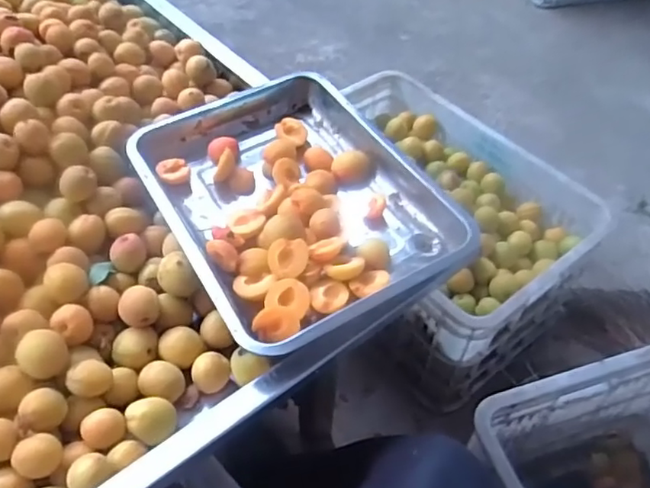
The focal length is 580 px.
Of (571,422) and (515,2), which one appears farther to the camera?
(515,2)

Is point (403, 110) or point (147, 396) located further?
point (403, 110)

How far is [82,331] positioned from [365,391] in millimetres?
588

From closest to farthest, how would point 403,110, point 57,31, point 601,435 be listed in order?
point 57,31 < point 601,435 < point 403,110

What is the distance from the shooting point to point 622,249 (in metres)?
1.23

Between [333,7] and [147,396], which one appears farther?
[333,7]

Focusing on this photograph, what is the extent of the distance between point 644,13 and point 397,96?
1169 mm

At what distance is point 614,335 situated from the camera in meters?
1.04

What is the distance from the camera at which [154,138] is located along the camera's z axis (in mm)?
699

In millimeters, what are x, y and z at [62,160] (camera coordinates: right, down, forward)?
(-283, -90, 629)

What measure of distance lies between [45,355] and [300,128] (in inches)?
15.00

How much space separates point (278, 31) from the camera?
5.787ft

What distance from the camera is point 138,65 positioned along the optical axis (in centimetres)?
81.6

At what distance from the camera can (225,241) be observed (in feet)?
1.91

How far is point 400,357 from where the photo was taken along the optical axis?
985 mm

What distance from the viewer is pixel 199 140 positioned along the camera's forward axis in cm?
71.9

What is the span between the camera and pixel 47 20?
787mm

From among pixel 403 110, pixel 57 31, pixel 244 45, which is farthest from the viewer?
pixel 244 45

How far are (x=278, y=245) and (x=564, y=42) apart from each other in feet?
5.19

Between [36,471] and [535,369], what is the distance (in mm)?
843

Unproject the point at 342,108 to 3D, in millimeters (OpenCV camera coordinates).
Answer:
(22, -167, 719)

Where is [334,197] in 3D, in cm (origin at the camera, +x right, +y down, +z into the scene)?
(1.1, -5.1, 64.3)

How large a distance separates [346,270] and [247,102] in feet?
0.94
